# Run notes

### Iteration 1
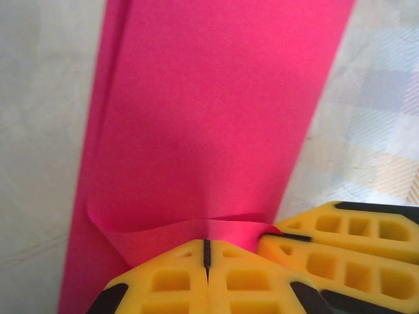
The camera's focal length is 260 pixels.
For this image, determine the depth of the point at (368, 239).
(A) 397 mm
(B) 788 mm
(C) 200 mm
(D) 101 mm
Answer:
D

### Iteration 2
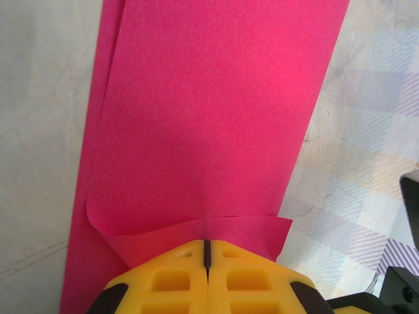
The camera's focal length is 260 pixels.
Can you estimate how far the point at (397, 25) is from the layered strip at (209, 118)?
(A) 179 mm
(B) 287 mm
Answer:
A
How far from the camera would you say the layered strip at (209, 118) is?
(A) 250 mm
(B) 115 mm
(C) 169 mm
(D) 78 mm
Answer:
D
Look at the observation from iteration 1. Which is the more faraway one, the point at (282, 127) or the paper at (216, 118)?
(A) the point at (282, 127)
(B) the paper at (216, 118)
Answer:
A

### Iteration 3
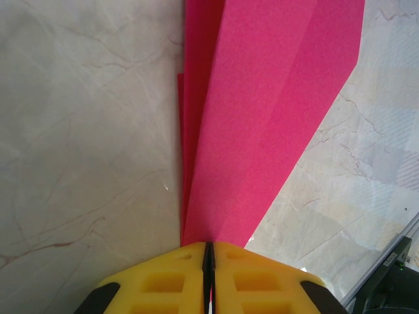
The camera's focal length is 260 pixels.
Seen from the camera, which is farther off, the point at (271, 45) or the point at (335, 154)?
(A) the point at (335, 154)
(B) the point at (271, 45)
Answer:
A
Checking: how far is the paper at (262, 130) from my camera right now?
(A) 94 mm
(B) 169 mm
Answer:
A
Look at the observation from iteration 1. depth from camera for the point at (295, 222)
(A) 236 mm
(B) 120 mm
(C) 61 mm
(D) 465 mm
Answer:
B

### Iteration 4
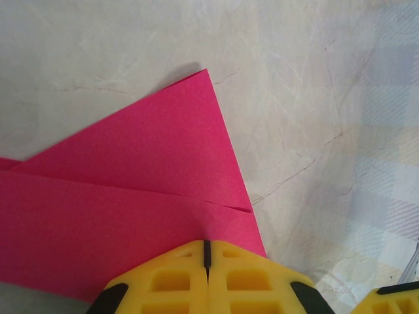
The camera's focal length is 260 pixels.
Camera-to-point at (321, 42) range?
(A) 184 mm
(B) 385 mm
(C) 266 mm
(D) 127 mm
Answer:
D
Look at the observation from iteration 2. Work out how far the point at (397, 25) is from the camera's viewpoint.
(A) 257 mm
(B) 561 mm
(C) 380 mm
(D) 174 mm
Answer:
D
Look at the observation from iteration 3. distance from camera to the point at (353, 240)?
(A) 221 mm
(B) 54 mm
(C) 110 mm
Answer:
A
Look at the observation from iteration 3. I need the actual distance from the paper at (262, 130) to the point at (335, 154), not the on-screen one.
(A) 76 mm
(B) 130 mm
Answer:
A
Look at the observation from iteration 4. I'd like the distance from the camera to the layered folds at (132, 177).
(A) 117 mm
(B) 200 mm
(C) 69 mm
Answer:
C
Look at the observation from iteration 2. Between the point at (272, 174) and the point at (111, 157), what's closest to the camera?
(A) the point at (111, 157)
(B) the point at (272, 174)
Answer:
A
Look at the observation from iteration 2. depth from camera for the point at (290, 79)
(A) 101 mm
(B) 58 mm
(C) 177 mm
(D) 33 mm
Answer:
A
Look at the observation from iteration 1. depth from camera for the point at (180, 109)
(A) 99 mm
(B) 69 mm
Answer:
B
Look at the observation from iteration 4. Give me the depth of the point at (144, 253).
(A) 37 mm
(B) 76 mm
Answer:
B
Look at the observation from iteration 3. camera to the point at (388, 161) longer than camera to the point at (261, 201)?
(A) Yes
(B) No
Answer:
A
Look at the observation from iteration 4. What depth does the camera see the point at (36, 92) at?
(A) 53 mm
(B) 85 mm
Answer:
A
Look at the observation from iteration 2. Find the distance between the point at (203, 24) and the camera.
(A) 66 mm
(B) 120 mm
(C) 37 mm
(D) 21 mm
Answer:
A
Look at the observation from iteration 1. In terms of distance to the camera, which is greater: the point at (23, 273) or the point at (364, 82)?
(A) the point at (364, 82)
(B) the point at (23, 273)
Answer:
A
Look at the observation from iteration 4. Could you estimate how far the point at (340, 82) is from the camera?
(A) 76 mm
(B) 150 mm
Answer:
B
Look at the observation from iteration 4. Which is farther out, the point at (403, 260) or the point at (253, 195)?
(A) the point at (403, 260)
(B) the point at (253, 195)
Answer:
A
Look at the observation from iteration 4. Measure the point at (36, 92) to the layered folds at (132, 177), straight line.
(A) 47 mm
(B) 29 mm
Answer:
B
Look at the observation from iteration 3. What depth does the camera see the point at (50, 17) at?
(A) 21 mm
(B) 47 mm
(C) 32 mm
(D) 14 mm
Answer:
B
